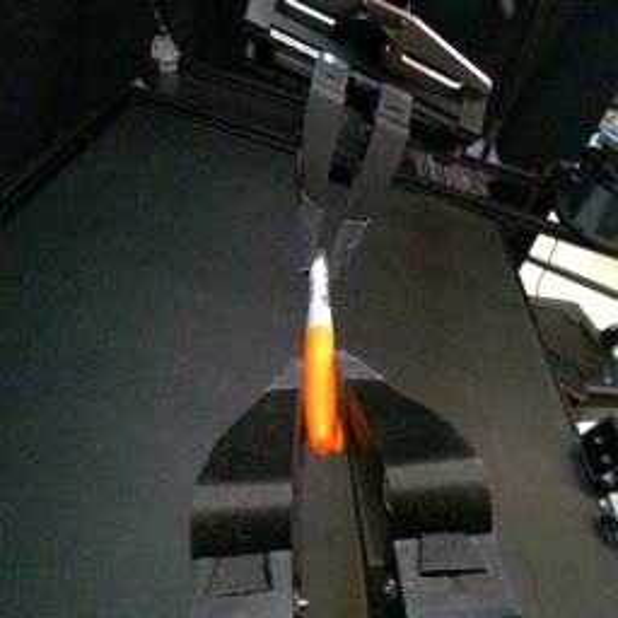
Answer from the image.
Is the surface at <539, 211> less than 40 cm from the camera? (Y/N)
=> N
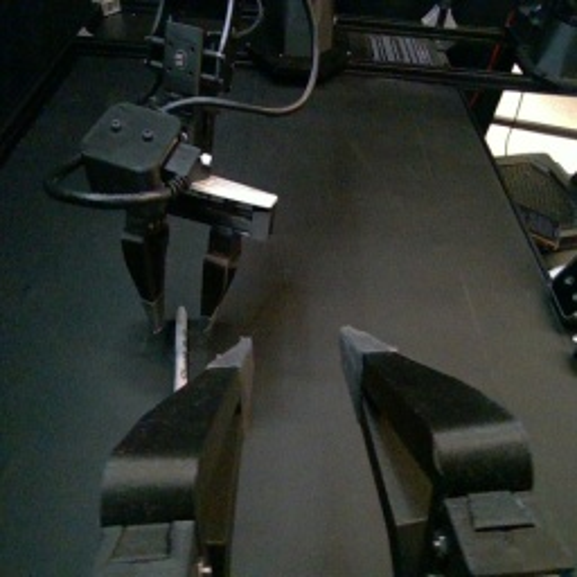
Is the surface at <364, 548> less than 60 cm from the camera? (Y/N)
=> Y
